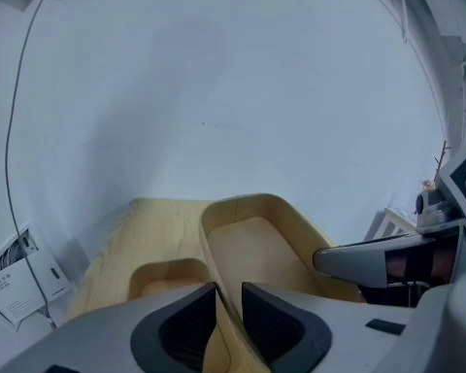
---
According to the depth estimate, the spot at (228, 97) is 39.9 cm from the camera.
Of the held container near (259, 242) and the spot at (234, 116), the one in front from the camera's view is the held container near (259, 242).
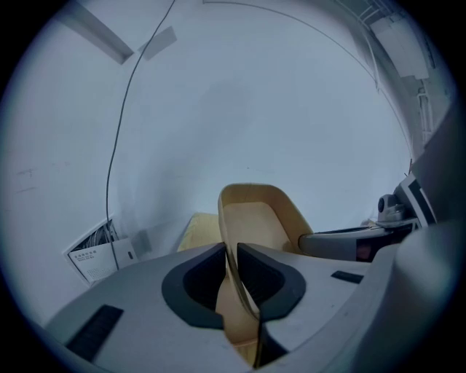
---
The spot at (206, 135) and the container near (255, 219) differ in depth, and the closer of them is the container near (255, 219).
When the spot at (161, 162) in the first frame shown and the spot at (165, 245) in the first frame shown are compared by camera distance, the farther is the spot at (161, 162) in the first frame shown.
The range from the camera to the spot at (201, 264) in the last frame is 6.8 cm.
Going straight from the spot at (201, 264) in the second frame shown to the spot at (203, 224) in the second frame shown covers 38.1 cm.
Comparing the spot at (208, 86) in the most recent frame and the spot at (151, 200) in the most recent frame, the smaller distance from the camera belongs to the spot at (208, 86) in the most recent frame.
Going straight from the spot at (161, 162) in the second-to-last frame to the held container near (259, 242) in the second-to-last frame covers 37.2 cm.
